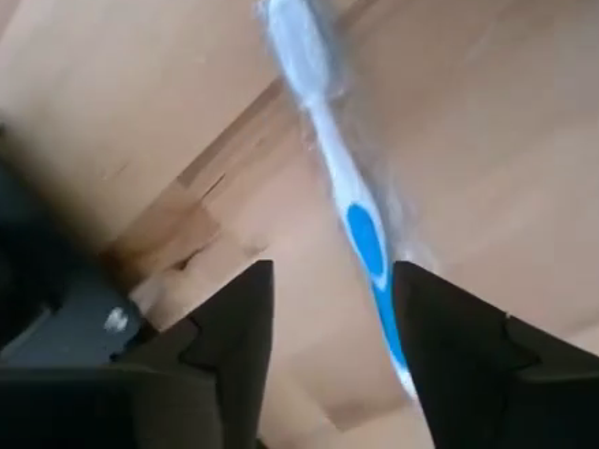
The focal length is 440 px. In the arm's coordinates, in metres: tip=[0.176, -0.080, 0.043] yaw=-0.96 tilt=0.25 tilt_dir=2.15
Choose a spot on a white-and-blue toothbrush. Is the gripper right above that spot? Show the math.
White-and-blue toothbrush: at (326, 137)
Spot straight below the gripper: (362, 206)
Gap right in the picture ≈ -0.014 m
Gap up in the picture ≈ 0.026 m
Picture right, in the arm's axes = (cos(yaw), sin(yaw)) = (cos(-0.96), sin(-0.96)) = (0.574, -0.819)
Picture up, in the arm's axes = (-sin(yaw), cos(yaw)) = (0.819, 0.574)
Move = gap right * picture right + gap up * picture up = -0.014 * (0.574, -0.819) + 0.026 * (0.819, 0.574) = (0.013, 0.026) m
Goal = tip + move = (0.176, -0.080) + (0.013, 0.026) = (0.189, -0.054) m
Distance to move = sqrt(0.013^2 + 0.026^2) = 0.029 m
Lined up (within 0.02 m)? 0.029 >= 0.02, so no
